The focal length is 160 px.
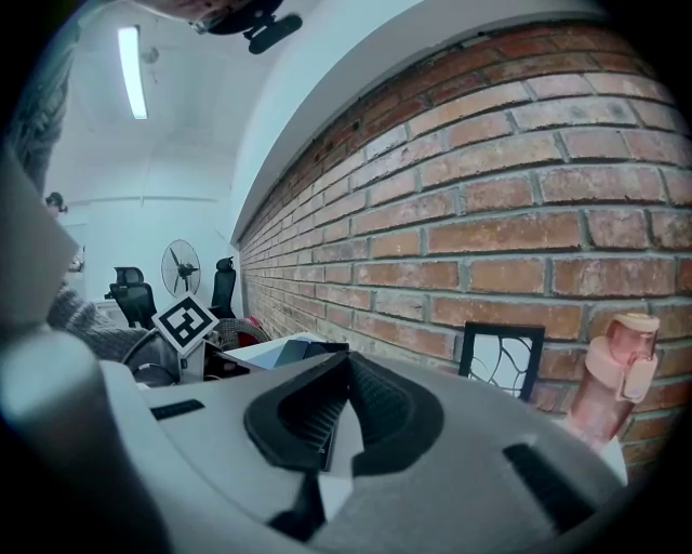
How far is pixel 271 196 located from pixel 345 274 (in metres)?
0.799

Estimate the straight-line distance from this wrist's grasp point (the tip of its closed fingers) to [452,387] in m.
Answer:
0.073

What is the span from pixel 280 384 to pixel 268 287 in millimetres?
1024

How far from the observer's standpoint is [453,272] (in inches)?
8.95

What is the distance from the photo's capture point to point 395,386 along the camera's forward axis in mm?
65

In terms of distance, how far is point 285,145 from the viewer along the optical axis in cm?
47.3

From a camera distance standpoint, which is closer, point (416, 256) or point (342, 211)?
point (416, 256)

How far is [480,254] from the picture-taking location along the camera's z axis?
0.196 meters

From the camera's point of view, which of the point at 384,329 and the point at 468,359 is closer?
the point at 468,359

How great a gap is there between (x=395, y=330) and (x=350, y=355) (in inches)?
9.37

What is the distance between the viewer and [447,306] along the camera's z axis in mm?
236

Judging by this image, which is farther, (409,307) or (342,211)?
(342,211)

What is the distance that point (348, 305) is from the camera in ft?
1.349

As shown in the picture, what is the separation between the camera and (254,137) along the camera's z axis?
815 mm

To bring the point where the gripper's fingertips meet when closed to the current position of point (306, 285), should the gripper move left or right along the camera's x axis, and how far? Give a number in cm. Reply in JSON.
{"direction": "left", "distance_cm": 14.4}

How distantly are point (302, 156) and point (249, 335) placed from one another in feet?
3.723

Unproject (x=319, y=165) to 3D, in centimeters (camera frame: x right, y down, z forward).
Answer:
(-9.8, -36.7, 49.2)

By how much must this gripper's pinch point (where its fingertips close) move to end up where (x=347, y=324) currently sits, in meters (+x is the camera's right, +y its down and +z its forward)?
(0.005, 0.081, 0.312)

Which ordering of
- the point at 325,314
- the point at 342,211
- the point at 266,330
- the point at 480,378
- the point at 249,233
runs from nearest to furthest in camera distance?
1. the point at 480,378
2. the point at 342,211
3. the point at 325,314
4. the point at 266,330
5. the point at 249,233

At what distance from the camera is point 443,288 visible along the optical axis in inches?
9.43

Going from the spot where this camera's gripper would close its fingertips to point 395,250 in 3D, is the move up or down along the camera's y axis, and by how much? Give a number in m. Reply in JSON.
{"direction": "up", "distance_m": 0.096}

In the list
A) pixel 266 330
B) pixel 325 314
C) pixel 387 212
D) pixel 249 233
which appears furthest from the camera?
pixel 249 233

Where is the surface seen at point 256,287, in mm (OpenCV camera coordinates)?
(-752, 117, 1236)

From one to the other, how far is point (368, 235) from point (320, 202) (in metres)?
0.238

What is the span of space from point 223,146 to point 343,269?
130.52 inches

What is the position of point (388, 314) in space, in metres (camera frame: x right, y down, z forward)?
(0.082, 0.084, 0.322)

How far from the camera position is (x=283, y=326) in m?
0.788
